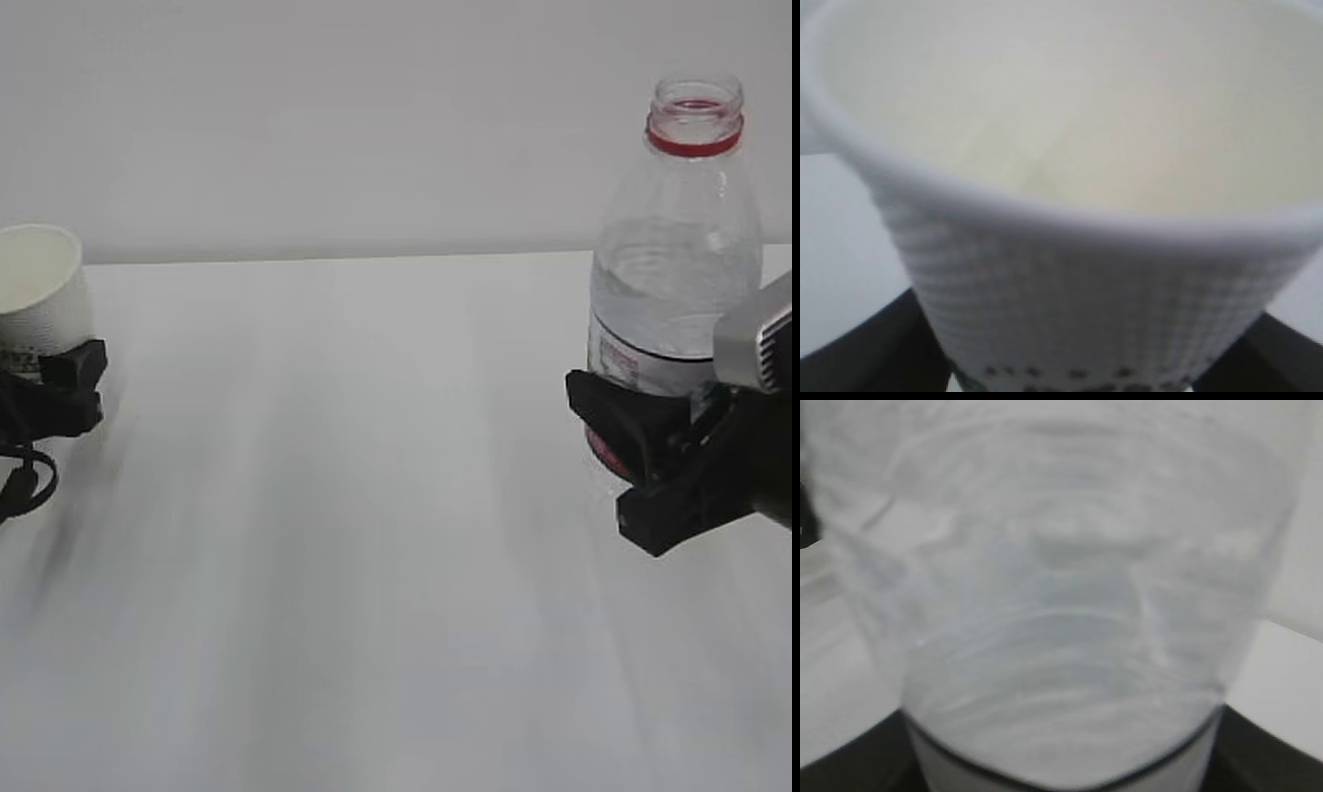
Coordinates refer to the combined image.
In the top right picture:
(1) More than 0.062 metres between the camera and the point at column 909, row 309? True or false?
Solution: True.
